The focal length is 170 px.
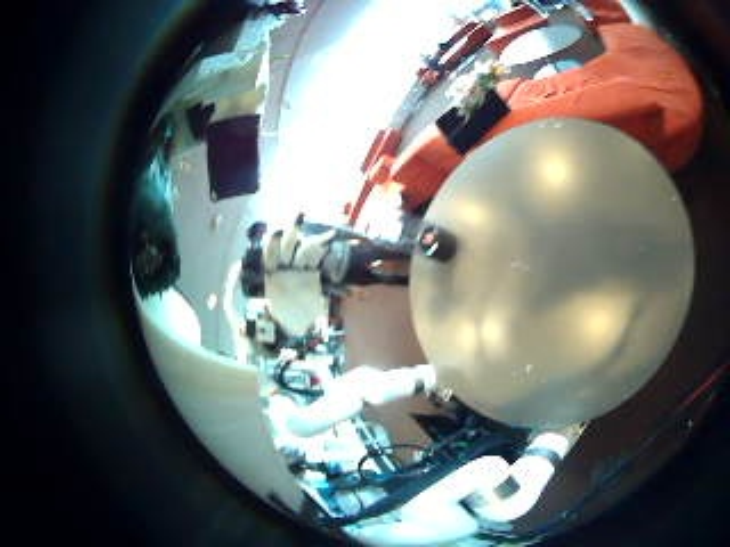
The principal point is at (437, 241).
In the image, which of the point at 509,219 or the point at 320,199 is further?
the point at 320,199

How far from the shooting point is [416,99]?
174.67 inches

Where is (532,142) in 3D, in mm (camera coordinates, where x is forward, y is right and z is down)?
(445, 293, -307)

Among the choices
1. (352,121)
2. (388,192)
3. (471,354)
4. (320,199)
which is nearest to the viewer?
(471,354)

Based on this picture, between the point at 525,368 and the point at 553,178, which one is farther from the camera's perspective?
the point at 553,178

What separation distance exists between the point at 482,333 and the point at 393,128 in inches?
225.42

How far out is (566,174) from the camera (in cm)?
35.1

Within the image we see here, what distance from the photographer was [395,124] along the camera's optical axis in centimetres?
457.1

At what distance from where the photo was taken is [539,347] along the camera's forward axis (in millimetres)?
304

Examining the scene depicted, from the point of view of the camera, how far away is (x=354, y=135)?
434.5cm

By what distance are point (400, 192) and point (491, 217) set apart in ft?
5.723

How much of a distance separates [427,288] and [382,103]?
19.198 ft

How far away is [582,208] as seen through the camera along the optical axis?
0.311 meters

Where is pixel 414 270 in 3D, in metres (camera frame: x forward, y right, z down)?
(0.745, -0.108, 0.129)

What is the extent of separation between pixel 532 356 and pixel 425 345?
39.0 cm

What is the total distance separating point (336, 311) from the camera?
4648 millimetres

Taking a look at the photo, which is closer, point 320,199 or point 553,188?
point 553,188

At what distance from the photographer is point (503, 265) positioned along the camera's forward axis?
438mm

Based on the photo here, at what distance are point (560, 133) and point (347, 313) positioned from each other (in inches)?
199.59

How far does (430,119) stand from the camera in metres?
3.223

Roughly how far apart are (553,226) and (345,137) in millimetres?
5815

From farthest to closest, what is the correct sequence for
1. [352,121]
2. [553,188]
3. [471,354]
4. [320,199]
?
[320,199] → [352,121] → [471,354] → [553,188]

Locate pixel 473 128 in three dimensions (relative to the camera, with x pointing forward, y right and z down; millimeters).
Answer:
(766, 177, -572)
